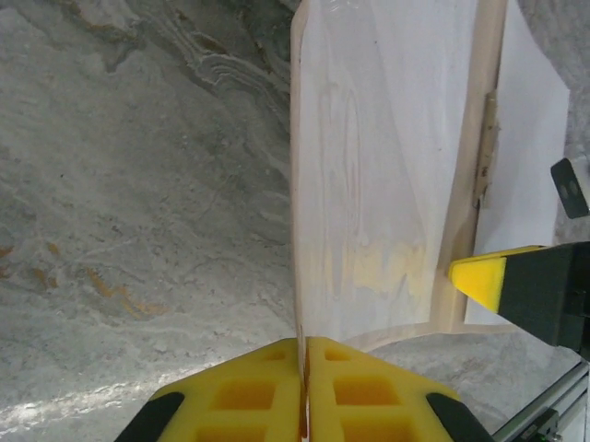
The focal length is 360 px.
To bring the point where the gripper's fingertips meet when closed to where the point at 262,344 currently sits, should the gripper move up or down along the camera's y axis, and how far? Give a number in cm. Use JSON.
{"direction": "down", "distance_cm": 2.3}

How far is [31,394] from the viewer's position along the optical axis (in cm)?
11.2

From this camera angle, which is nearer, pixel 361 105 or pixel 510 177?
pixel 361 105

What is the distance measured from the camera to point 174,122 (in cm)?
13.8

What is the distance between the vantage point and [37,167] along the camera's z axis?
0.111m

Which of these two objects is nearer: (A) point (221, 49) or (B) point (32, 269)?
(B) point (32, 269)

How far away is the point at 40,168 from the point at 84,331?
0.055 metres

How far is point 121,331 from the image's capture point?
5.06 inches

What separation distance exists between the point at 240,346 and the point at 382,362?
100 mm

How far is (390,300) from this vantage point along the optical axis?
0.737 ft

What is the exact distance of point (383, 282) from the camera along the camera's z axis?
218 mm

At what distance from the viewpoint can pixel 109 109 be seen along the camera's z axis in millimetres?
123

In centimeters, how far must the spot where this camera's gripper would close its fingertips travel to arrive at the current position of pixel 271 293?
8.0

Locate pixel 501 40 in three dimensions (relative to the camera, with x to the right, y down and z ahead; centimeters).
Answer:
(18.2, -16.3, 32.2)

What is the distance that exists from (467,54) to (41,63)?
284mm

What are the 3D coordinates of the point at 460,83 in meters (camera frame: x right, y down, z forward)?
(0.123, -0.106, 0.274)

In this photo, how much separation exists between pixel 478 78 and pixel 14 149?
0.315 m

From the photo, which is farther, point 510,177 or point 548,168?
point 548,168

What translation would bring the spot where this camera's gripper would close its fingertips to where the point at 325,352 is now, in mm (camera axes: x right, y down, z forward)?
(5, -6, -12)

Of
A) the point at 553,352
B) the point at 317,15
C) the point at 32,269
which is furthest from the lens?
the point at 553,352

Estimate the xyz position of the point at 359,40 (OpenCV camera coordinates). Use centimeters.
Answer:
(3.2, -9.9, 19.6)

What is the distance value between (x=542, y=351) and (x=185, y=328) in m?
0.483

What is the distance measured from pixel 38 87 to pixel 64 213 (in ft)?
0.129

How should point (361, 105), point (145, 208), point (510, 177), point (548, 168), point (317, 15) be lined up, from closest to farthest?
point (145, 208)
point (317, 15)
point (361, 105)
point (510, 177)
point (548, 168)

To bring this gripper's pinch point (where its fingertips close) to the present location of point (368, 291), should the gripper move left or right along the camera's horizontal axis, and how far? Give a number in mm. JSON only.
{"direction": "right", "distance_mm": 38}

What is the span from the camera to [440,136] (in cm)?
25.6

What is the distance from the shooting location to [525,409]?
1.387ft
